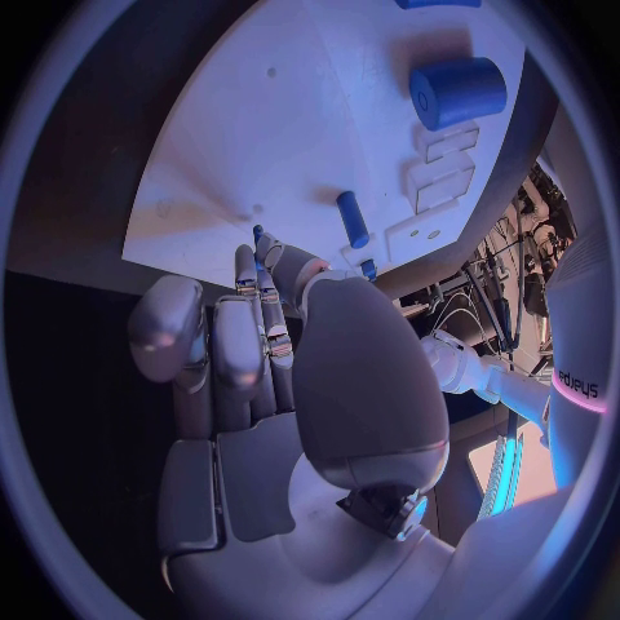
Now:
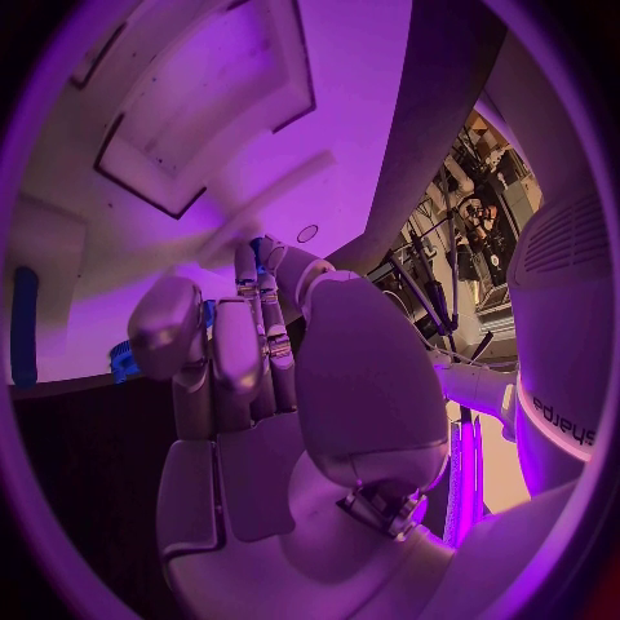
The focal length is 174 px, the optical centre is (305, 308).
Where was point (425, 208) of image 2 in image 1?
[501, 227]
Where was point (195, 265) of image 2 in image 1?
[385, 236]
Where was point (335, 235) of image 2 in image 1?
[442, 240]
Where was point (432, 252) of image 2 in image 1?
[504, 274]
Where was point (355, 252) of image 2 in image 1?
[446, 256]
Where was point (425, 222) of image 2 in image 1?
[500, 242]
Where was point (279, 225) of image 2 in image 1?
[426, 228]
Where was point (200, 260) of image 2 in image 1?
[389, 235]
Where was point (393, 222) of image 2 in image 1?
[474, 238]
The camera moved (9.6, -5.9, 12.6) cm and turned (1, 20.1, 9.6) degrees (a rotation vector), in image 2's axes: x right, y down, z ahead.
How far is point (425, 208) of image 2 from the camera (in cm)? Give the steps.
In image 1: (501, 227)
Lens distortion: too large to triangulate
Estimated depth ≈ 220.4 cm
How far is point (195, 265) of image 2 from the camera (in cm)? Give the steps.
In image 1: (385, 236)
Lens distortion: too large to triangulate
Estimated depth ≈ 11.3 cm
